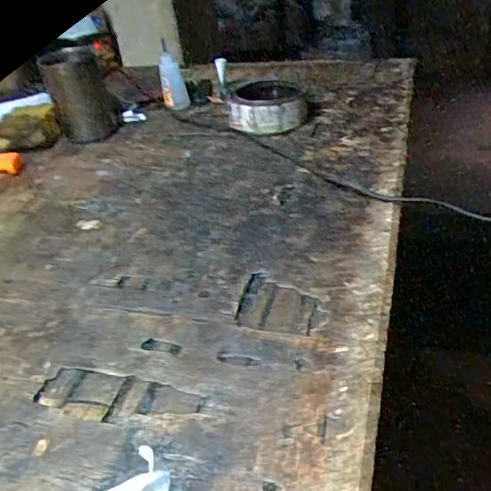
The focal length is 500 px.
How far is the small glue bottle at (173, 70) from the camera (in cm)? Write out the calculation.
Opposite edges: (162, 38), (179, 110)
Physical size ≈ 10.7 cm
Size in pixels = √((179 - 162)² + (110 - 38)²) = 74 px
Depth = focal length · physical size / size in pixels = 500 · 10.7 / 74 = 72.3 cm
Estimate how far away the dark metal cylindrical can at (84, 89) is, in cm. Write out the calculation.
Opposite edges: (62, 48), (100, 141)
Physical size ≈ 13.6 cm
Size in pixels = √((100 - 62)² + (141 - 48)²) = 100 px
Depth = focal length · physical size / size in pixels = 500 · 13.6 / 100 = 68.0 cm
